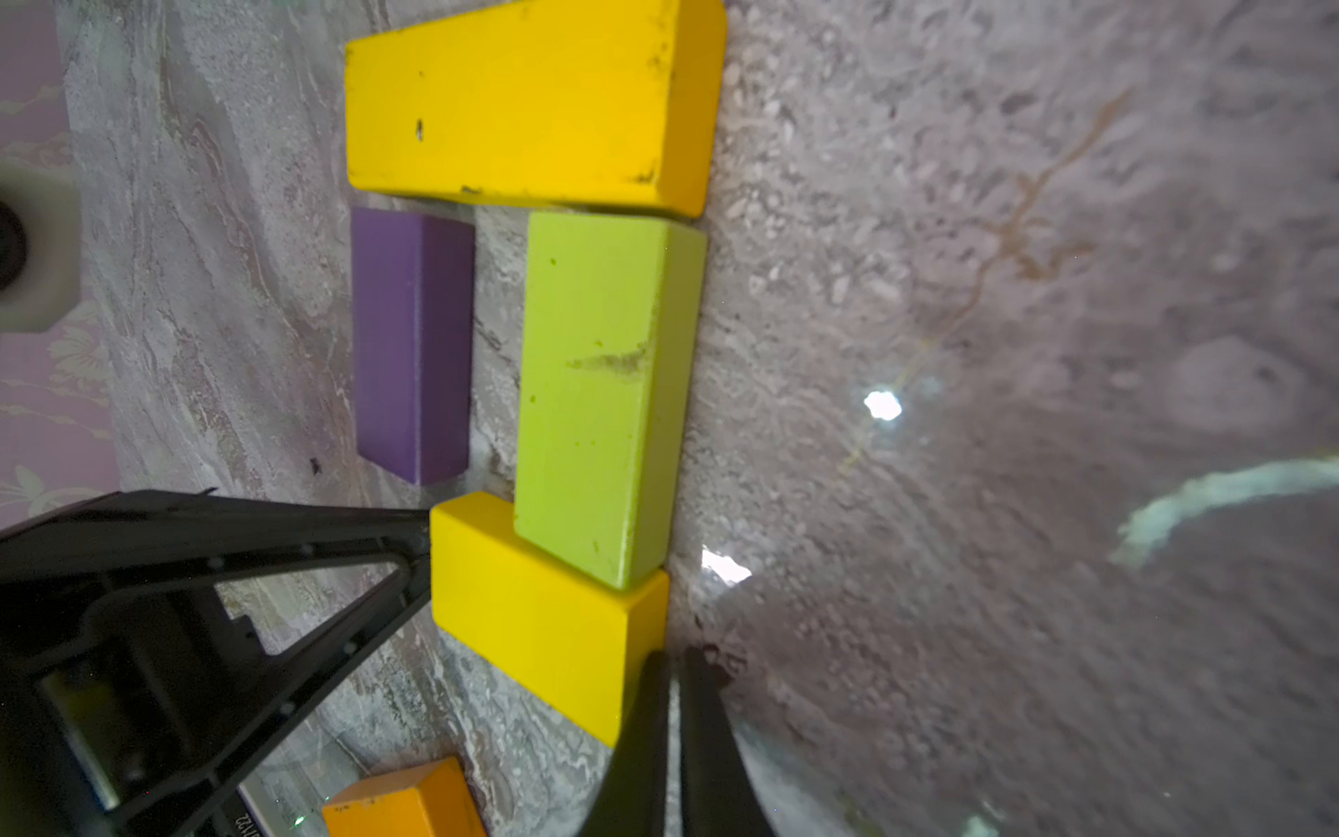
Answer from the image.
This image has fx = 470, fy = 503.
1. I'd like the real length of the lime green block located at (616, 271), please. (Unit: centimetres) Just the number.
5.9
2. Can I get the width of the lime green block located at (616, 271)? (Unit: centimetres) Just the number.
3.2
